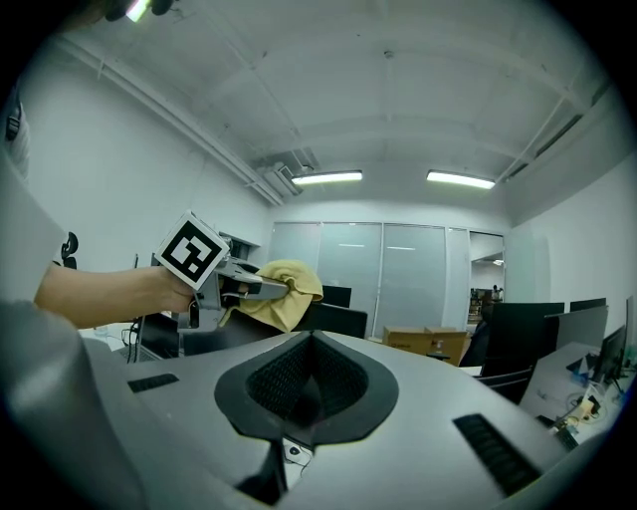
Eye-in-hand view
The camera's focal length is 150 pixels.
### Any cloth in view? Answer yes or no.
Yes

